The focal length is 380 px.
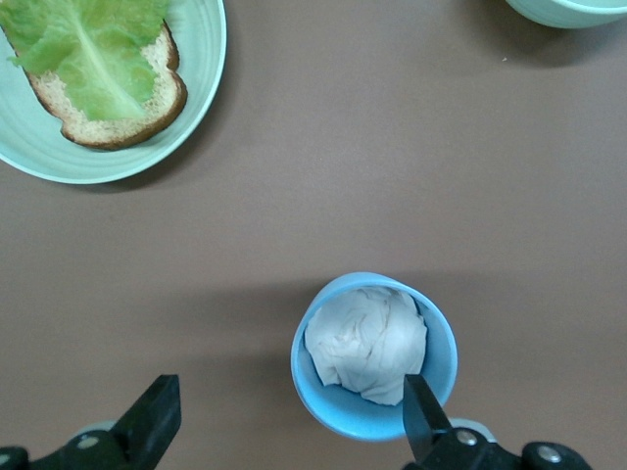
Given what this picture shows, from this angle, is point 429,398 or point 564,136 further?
point 564,136

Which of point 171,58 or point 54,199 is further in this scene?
point 54,199

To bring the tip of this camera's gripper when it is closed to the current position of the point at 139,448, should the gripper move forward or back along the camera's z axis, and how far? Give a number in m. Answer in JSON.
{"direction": "back", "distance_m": 0.047}

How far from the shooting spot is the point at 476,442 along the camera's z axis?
101 millimetres

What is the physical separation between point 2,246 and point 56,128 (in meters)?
0.101

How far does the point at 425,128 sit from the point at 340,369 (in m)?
0.180

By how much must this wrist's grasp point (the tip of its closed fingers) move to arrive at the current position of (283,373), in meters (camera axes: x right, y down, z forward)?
(-0.015, 0.040, 0.123)

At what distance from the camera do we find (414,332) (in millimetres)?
212

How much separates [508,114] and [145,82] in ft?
0.835

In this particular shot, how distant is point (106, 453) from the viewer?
0.322ft

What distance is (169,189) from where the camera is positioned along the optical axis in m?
0.282

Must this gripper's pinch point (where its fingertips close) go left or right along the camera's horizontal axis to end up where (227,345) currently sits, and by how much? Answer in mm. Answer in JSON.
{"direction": "left", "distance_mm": 57}

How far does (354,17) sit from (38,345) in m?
0.343

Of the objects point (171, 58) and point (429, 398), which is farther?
point (171, 58)

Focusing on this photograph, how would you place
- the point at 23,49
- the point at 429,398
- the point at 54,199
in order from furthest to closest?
the point at 54,199
the point at 23,49
the point at 429,398

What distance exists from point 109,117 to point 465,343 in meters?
0.286

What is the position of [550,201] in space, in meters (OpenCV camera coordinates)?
(0.172, -0.028, 0.278)

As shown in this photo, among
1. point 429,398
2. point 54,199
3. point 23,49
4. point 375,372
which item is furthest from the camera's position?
point 54,199

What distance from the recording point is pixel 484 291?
282 millimetres

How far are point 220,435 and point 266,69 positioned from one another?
0.278 m

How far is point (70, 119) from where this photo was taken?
0.860 ft

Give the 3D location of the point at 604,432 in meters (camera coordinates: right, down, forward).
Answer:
(0.217, 0.146, 0.285)

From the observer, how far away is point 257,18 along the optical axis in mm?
276

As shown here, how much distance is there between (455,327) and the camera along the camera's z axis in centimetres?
28.3

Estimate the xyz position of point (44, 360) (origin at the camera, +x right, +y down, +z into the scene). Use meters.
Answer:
(-0.210, 0.094, 0.290)

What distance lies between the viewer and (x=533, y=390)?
28.4 cm

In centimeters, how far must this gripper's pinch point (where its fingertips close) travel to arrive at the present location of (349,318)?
6.2
